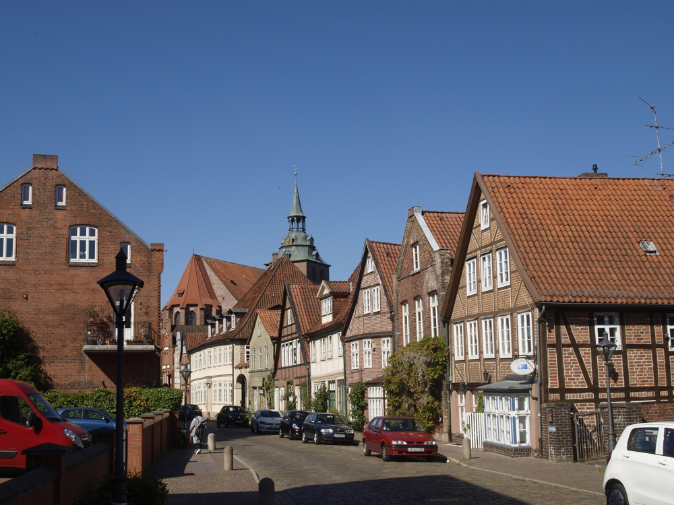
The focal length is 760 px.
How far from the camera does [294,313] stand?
48.8m

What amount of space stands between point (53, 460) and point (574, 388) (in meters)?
17.1

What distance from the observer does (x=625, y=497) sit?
1188cm

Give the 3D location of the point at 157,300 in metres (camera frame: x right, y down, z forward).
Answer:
(-8.64, 2.32, 36.38)

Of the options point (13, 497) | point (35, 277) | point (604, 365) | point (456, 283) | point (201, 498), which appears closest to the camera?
point (13, 497)

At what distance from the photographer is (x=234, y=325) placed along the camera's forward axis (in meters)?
67.5

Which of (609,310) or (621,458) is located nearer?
(621,458)

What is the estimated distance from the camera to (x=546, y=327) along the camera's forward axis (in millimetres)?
22594

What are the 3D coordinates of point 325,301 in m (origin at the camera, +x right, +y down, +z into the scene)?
(-0.72, 2.97, 45.97)

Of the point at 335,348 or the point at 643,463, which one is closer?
the point at 643,463

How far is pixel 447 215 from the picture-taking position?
34.0 meters

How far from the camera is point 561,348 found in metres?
22.6

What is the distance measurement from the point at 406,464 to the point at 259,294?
45562mm

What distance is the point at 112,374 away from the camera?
116 feet

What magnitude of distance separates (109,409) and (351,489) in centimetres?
1993

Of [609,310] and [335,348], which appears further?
[335,348]

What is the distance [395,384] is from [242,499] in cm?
1754

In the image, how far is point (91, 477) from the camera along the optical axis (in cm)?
1147

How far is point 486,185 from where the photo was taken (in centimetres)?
2634

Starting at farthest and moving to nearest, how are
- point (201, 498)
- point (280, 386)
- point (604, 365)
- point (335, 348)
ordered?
point (280, 386) > point (335, 348) > point (604, 365) > point (201, 498)

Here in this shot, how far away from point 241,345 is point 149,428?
43185 millimetres

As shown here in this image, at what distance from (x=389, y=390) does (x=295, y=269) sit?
36.0 metres

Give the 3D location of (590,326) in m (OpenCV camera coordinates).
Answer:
(7.66, 2.25, 22.89)
